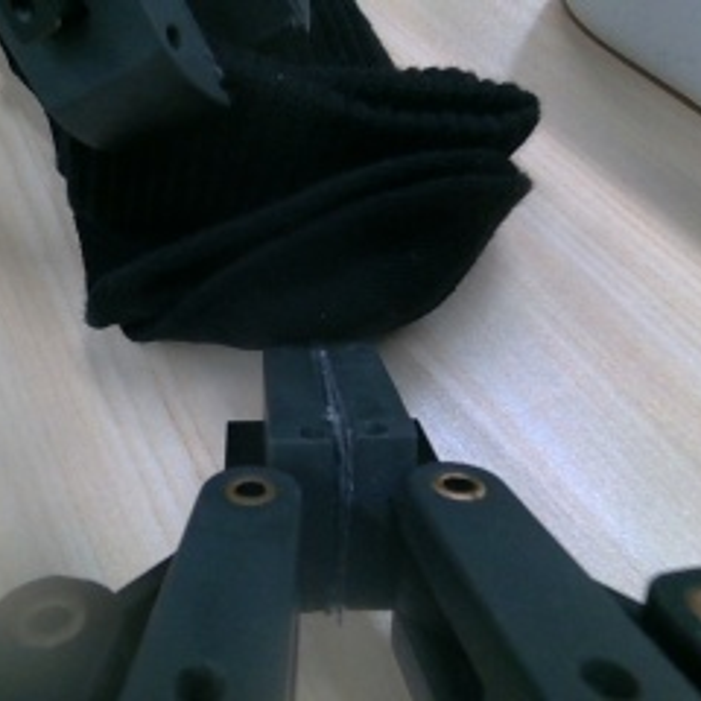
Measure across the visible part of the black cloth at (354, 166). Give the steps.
Real size ~ 7.1 cm
Edge pixels: (78, 219), (525, 134)
Size in pixels = sqrt((525 - 78)**2 + (219 - 134)**2) = 455 px
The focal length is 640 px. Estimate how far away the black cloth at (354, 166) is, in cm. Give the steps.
Distance = focal length * real size / size in pixels = 640 * 7.1 / 455 = 10.0 cm
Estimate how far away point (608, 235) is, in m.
0.127
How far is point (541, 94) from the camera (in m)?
0.147
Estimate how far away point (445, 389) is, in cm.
11.5
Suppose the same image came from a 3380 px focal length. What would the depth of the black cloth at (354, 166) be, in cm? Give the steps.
Distance = focal length * real size / size in pixels = 3380 * 7.1 / 455 = 52.7 cm
